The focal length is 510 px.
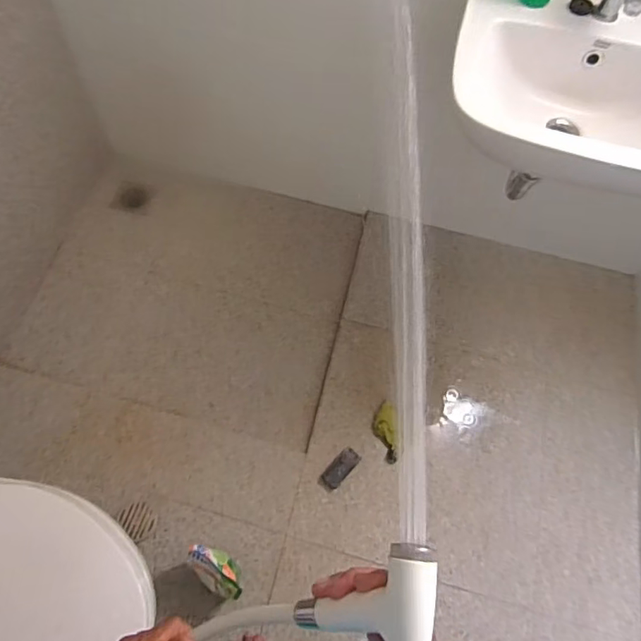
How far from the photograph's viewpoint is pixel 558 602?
1.249 meters

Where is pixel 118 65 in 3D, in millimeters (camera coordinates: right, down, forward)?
(-607, -767, 1462)

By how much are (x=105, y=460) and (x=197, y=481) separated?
24.6 centimetres

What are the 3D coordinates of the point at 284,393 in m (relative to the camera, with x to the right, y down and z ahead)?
(-0.106, 0.201, 1.432)

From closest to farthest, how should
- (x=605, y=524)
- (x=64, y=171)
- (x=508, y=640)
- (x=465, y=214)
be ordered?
(x=508, y=640)
(x=605, y=524)
(x=64, y=171)
(x=465, y=214)

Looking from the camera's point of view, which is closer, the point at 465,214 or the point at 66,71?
the point at 66,71

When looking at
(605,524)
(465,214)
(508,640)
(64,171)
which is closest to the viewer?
(508,640)

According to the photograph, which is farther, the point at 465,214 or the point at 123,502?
the point at 465,214

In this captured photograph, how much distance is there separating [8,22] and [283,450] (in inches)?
47.27

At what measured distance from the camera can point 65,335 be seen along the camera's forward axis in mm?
1406

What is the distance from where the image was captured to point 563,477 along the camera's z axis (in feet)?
4.504

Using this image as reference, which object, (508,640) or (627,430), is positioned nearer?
(508,640)

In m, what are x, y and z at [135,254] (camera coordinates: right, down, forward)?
(-0.632, -0.226, 1.685)

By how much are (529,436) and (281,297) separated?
2.590 feet

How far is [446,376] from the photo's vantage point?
1475 millimetres

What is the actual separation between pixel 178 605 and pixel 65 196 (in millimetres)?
1185

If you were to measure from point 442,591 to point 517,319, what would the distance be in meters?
0.775

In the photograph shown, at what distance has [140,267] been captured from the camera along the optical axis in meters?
1.575

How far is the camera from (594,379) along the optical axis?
1508mm

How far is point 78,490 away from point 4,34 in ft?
3.551

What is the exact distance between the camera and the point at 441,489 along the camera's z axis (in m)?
1.355

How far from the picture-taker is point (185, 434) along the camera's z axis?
133.3cm

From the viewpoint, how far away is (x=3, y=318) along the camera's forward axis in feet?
4.591
